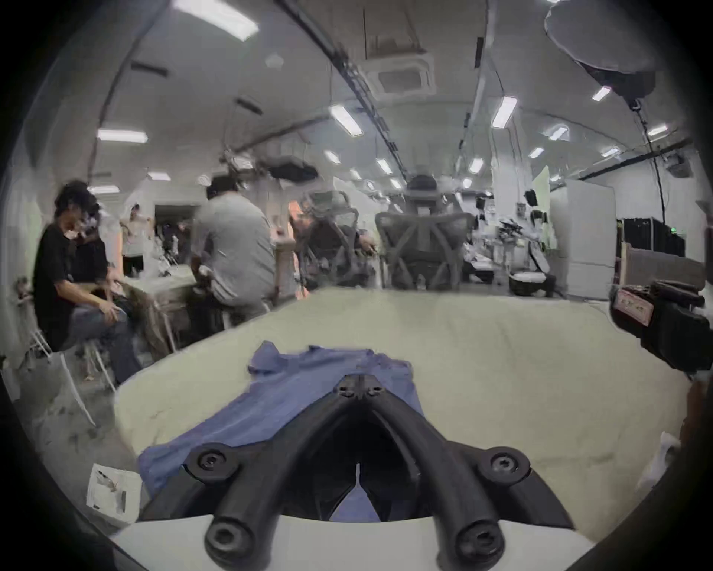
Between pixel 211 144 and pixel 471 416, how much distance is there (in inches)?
312.11

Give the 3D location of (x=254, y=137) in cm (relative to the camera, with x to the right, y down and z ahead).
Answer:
(-308.1, -445.7, 482.3)

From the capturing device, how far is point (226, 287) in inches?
34.68

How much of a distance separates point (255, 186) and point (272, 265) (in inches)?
274.19

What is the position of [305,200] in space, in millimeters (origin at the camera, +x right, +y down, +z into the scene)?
(-354, -590, 1348)

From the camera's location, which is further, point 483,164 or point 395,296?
point 483,164

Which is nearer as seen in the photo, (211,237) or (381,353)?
(381,353)

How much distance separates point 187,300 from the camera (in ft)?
3.467

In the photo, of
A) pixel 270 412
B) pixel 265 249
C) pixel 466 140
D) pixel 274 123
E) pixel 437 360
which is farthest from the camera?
pixel 466 140

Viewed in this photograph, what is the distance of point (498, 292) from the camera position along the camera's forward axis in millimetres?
2680

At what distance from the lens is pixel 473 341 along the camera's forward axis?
533 mm

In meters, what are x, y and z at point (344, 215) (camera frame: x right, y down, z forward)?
(-0.088, -0.478, 1.377)

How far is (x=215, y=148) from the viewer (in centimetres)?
476.8

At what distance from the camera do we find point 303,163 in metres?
5.871

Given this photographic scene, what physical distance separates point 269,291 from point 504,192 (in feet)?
20.014

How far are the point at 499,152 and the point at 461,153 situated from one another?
2122 mm

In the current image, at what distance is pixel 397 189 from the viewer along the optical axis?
283.58 inches

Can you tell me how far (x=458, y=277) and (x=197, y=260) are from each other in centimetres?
150.8

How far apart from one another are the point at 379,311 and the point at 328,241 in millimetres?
821

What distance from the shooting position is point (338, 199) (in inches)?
52.40

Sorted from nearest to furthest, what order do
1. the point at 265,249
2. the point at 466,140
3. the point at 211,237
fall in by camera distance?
the point at 211,237 → the point at 265,249 → the point at 466,140

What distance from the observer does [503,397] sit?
0.982 feet

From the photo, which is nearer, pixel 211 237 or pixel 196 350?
pixel 196 350
